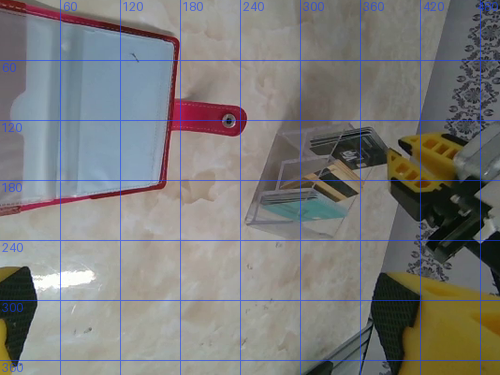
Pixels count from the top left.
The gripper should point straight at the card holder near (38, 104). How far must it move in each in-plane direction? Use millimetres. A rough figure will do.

83 mm to the left, 14 mm up

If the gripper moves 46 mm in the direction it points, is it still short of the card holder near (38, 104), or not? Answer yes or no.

Yes

